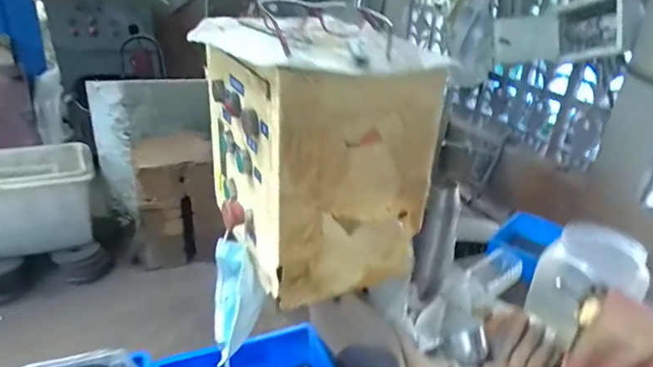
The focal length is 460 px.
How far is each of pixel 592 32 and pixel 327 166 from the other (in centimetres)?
252.2

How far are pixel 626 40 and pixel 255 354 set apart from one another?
241.1 cm

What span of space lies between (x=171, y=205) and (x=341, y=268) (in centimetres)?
164.9

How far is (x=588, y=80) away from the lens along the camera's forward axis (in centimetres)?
249.3

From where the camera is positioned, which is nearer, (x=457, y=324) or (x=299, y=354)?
(x=457, y=324)

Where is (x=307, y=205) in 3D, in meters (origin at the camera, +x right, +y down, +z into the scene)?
(-0.021, 0.024, 0.496)

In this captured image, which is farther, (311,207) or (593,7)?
(593,7)

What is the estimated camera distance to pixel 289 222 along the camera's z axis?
50.0 cm

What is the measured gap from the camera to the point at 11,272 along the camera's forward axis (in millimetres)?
1957

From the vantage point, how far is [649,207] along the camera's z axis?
2.214m

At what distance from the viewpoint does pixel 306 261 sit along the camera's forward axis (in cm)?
53.0

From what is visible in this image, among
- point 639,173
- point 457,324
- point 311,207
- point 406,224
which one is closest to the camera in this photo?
point 311,207

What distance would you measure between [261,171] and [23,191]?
6.072 feet

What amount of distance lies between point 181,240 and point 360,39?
68.60 inches

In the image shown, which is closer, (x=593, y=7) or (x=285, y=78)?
(x=285, y=78)

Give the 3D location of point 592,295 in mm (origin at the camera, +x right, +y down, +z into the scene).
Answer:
(295, 124, 491)

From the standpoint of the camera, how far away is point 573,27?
8.236 ft

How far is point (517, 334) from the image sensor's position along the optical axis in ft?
2.034

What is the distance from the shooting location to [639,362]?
438 millimetres

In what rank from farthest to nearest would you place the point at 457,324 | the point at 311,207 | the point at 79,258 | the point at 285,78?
the point at 79,258 → the point at 457,324 → the point at 311,207 → the point at 285,78

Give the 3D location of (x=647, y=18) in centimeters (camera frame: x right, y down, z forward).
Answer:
(156.7, -80.5, 217.8)

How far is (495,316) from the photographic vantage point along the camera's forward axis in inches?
26.77

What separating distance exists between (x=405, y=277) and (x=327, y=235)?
0.537 ft
